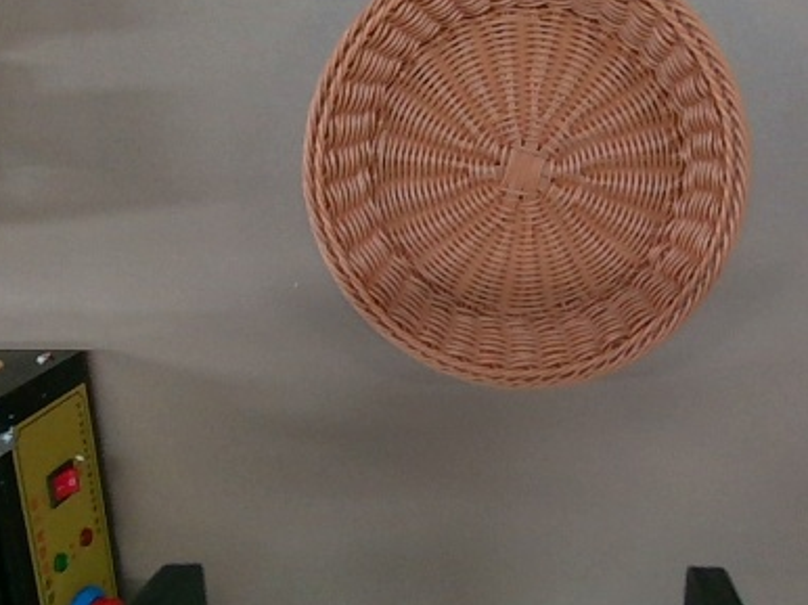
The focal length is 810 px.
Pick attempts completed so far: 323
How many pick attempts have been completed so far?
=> So far, 323 pick attempts have been completed.
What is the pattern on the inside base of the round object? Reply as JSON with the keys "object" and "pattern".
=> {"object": "round object", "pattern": "woven strands with spokes radiating from the center"}
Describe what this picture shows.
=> A round brown wicker basket sits on a plain grey surface, with part of a black and yellow device with a red switch at the lower left and two dark gripper tips at the bottom edge.
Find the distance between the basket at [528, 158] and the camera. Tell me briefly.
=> Roughly 568 mm.
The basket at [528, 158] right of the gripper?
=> Yep.
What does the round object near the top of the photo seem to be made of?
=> It seems to be made of woven wicker or a similar cane-like material.
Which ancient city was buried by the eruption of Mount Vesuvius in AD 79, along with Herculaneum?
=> Pompeii
